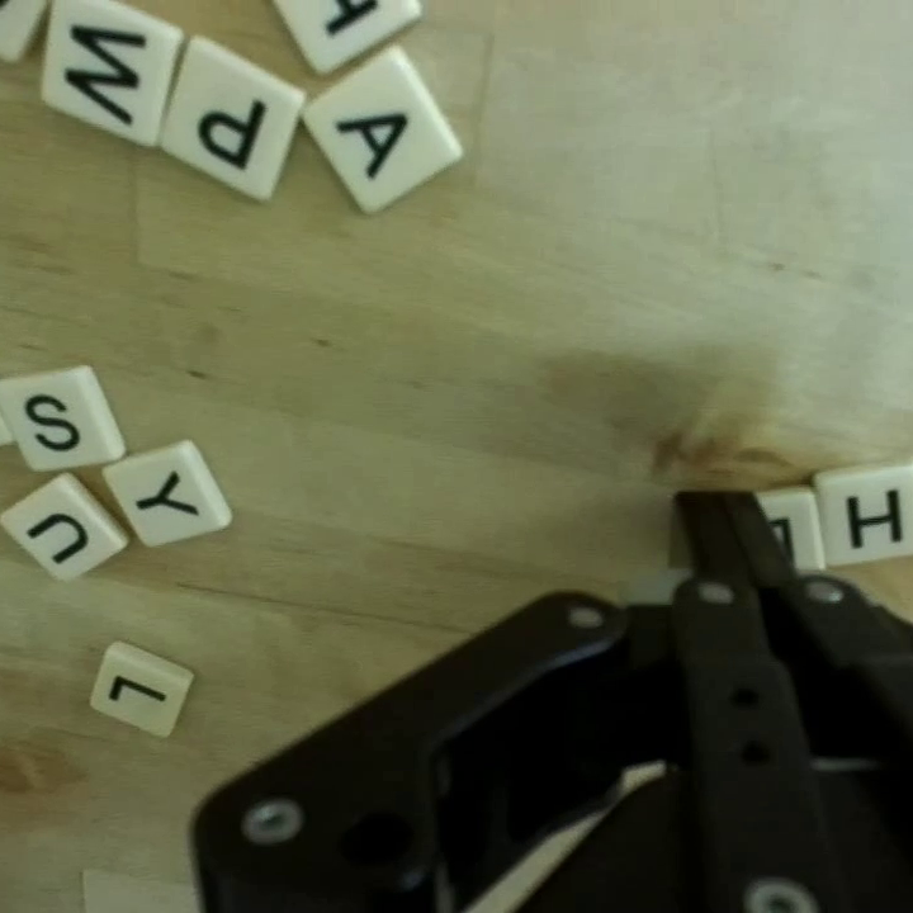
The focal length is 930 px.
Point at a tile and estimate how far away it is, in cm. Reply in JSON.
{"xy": [379, 128], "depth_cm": 14.3}
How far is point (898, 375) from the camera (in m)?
0.16
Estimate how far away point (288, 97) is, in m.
0.14
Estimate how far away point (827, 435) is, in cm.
16.5
